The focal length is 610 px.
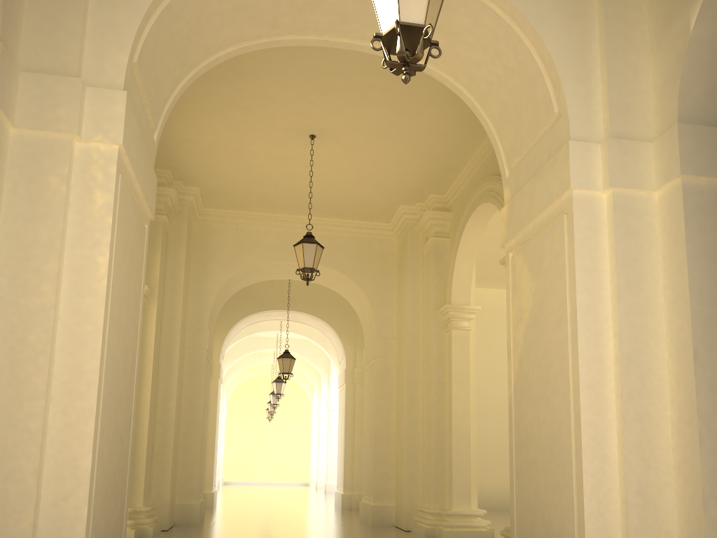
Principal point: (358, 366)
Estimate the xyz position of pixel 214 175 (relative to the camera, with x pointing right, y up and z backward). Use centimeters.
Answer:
(-271, 361, -1156)

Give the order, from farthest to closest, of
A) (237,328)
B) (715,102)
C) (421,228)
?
1. (237,328)
2. (421,228)
3. (715,102)

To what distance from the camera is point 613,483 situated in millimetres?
4771

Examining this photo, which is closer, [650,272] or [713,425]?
[713,425]

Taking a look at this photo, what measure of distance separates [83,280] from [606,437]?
13.4 ft

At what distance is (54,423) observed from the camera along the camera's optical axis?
416 centimetres

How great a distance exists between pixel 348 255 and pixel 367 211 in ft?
3.53

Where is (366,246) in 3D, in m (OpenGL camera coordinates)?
(0.18, 2.68, -13.73)

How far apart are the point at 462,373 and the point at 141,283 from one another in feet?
23.2

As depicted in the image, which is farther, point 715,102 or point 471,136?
point 471,136

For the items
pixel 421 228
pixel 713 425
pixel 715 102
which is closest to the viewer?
pixel 713 425

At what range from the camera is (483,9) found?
5.52 meters

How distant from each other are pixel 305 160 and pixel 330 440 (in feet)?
55.8

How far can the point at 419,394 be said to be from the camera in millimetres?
12381

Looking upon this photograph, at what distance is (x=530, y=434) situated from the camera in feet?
18.6

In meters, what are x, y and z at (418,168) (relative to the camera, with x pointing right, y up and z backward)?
(1.09, 3.60, -11.13)

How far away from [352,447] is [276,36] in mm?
12638

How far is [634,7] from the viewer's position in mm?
5362

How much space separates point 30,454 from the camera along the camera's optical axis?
4.02 m

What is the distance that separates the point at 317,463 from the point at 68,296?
26.3 meters

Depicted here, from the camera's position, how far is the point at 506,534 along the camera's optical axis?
25.3ft

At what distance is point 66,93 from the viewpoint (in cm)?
438

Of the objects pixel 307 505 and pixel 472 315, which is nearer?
pixel 472 315
